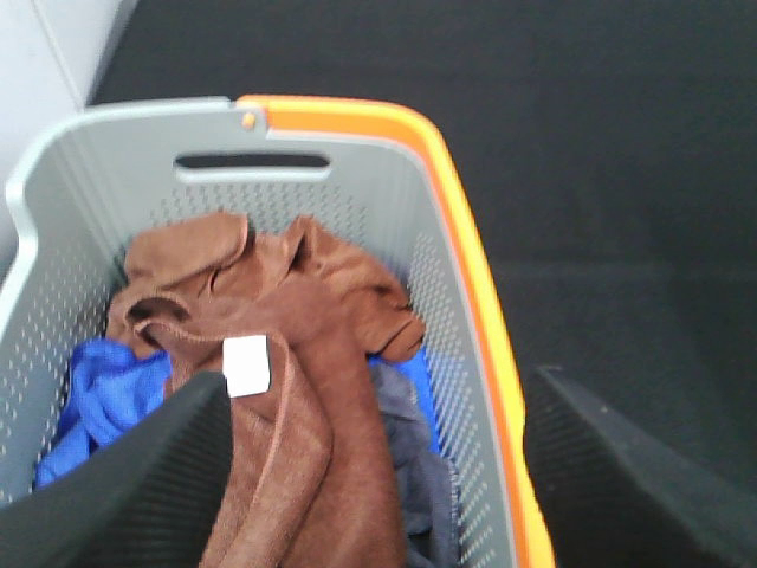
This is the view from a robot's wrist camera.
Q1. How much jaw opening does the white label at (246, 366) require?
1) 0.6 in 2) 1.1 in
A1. 2

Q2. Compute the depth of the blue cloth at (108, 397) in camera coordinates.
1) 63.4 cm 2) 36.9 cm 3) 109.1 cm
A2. 2

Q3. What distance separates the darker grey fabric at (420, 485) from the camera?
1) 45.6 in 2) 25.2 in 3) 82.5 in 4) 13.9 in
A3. 4

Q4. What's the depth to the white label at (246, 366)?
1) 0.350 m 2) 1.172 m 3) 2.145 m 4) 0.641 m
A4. 1

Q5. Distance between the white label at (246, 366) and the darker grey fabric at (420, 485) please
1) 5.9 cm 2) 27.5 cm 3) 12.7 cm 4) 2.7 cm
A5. 3

